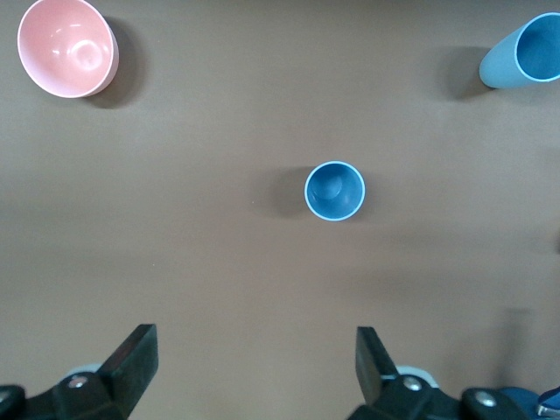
Is the spot at pixel column 299, row 71 farther from the camera than the spot at pixel column 193, row 340? Return a boolean.
Answer: false
Any idea how far the spot at pixel column 288, row 194 is from the spot at pixel column 367, row 209?
Answer: about 0.13 m
Give me the depth of the spot at pixel column 133, row 57.
Answer: about 0.52 m
